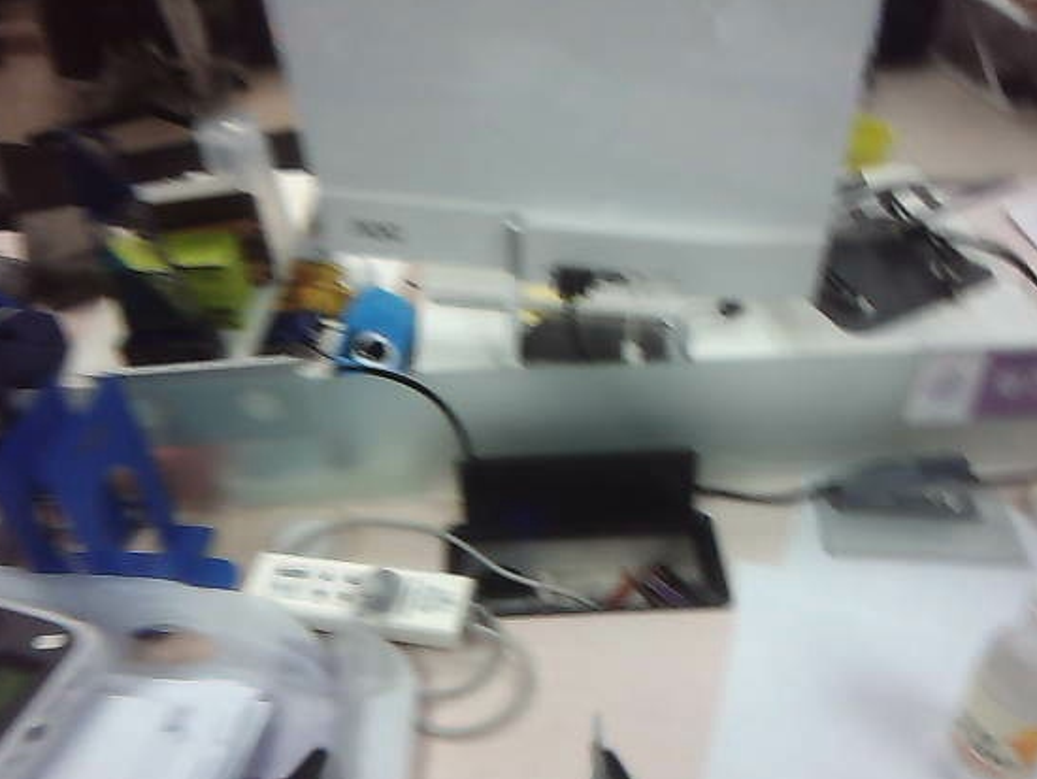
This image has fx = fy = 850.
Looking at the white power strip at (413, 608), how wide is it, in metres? 0.053 metres
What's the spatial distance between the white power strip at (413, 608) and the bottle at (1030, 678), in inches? 17.9 inches
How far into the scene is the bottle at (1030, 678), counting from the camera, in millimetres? 549 millimetres
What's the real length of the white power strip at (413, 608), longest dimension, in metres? 0.202 metres
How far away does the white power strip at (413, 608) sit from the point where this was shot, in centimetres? 72.2 centimetres
